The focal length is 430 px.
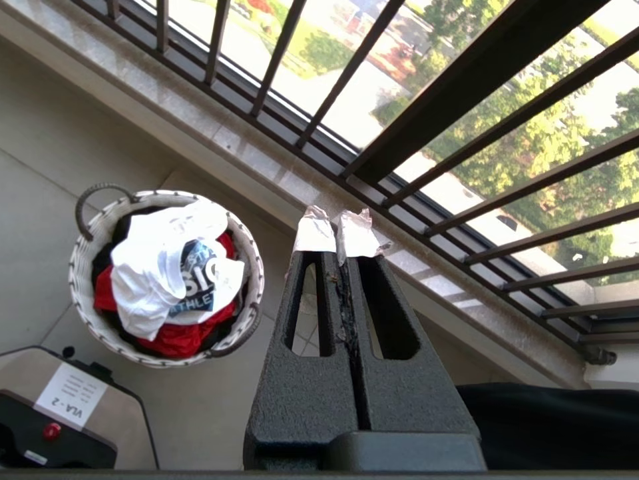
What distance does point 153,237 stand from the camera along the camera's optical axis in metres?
0.691

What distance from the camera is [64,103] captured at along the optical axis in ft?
3.217

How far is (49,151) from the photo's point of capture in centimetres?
96.3

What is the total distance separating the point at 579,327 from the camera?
1008mm

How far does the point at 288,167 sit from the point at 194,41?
30.3 centimetres

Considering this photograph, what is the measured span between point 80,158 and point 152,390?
0.575 metres

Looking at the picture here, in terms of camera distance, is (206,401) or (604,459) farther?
(206,401)

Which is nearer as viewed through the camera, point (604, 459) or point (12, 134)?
point (604, 459)

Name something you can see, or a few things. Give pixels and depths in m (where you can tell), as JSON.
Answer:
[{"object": "red cloth", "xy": [176, 337], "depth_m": 0.729}, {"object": "garment", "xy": [152, 267], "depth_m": 0.669}, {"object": "laundry basket", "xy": [84, 267]}]

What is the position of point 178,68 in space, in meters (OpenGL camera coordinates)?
(-0.269, 0.327, -0.811)

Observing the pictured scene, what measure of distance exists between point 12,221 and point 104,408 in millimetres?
488

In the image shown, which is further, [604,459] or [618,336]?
[618,336]

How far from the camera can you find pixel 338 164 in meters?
0.880

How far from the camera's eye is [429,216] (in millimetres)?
937

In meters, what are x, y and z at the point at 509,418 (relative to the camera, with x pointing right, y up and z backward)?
(0.252, -0.236, -0.578)

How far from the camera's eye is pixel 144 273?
26.22 inches

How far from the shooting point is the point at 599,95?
1.819 ft

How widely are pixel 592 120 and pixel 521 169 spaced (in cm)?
14.4
